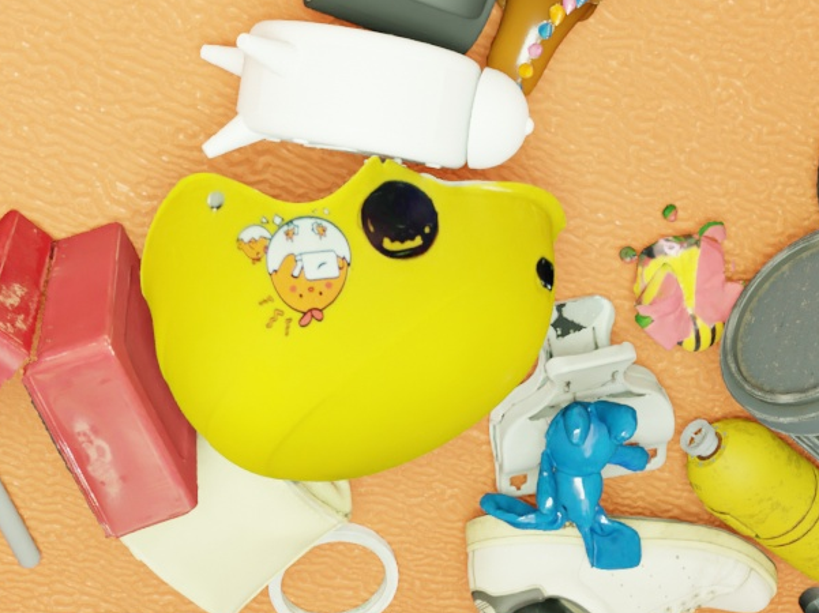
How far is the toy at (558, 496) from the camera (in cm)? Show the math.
Edges: (482, 510), (635, 411)
Physical size ≈ 11.5 cm
Size in the image = √((635 - 482)² + (510 - 411)²) = 182 px
Focal length ≈ 1250 px
Depth = focal length · physical size / size in the image = 1250 · 11.5 / 182 = 79.0 cm
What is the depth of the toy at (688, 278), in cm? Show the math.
Edges: (669, 236), (702, 350)
Physical size ≈ 7.8 cm
Size in the image = √((702 - 669)² + (350 - 236)²) = 119 px
Depth = focal length · physical size / size in the image = 1250 · 7.8 / 119 = 81.9 cm
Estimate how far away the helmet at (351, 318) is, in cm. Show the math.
Edges: (142, 296), (554, 296)
Physical size ≈ 22.6 cm
Size in the image = 554 - 142 = 412 px
Depth = focal length · physical size / size in the image = 1250 · 22.6 / 412 = 68.6 cm
